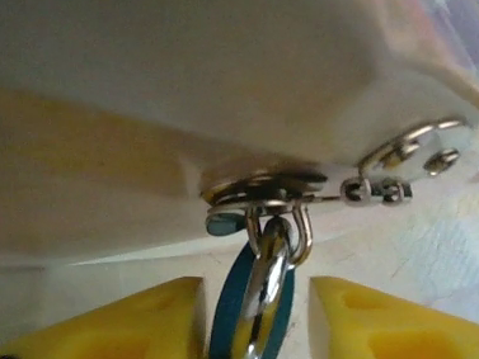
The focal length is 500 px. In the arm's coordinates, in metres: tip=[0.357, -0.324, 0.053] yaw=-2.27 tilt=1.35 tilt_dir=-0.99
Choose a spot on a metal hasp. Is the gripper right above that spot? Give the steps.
Metal hasp: pixel (262, 184)
Going straight down, the gripper lands at: (136, 338)
Error right in the image ≈ -0.018 m (measured parallel to the ground, though from here the point appears right of the landing spot)
Error up in the image ≈ 0.009 m
Image right, in the arm's axes = (cos(yaw), sin(yaw)) = (cos(-2.27), sin(-2.27)) = (-0.644, -0.765)
Image up, in the arm's axes = (-sin(yaw), cos(yaw)) = (0.765, -0.644)
Move = error right × image right + error up × image up = -0.018 × (-0.644, -0.765) + 0.009 × (0.765, -0.644) = (0.018, 0.008) m
Goal = tip + move = (0.357, -0.324) + (0.018, 0.008) = (0.375, -0.316) m
Distance to move = √(0.018² + 0.008²) = 0.01970 m
Lined up (within 0.02 m)? 0.01970 < 0.02, so yes
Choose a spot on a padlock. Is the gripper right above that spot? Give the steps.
Padlock: pixel (224, 345)
Going straight down, the gripper lands at: (136, 338)
Error right in the image ≈ -0.012 m (measured parallel to the ground, though from here the point appears right of the landing spot)
Error up in the image ≈ -0.012 m
Image right, in the arm's axes = (cos(yaw), sin(yaw)) = (cos(-2.27), sin(-2.27)) = (-0.644, -0.765)
Image up, in the arm's axes = (-sin(yaw), cos(yaw)) = (0.765, -0.644)
Move = error right × image right + error up × image up = -0.012 × (-0.644, -0.765) + (-0.012) × (0.765, -0.644) = (-0.001, 0.017) m
Goal = tip + move = (0.357, -0.324) + (-0.001, 0.017) = (0.356, -0.307) m
Distance to move = √((-0.001)² + 0.017²) = 0.017 m
Lined up (within 0.02 m)? 0.017 < 0.02, so yes
